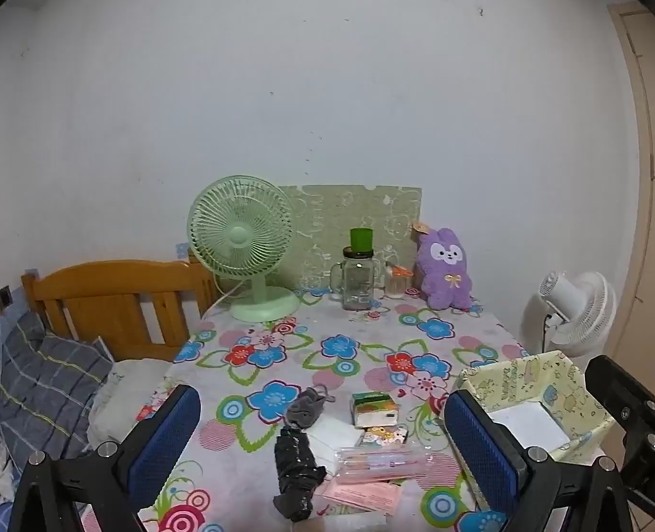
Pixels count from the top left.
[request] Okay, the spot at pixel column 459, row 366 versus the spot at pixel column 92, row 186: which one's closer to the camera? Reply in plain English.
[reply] The spot at pixel column 459, row 366, it seems.
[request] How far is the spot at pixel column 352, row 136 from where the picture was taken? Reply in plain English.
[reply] Looks like 699mm.
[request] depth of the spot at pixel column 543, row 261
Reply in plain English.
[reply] The camera is 799mm from the spot at pixel column 543, row 261.
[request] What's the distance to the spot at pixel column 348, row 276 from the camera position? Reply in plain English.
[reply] 664mm.
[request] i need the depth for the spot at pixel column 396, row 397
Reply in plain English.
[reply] 400mm.
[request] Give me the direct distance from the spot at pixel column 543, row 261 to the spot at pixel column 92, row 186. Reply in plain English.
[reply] Somewhere around 1493mm.
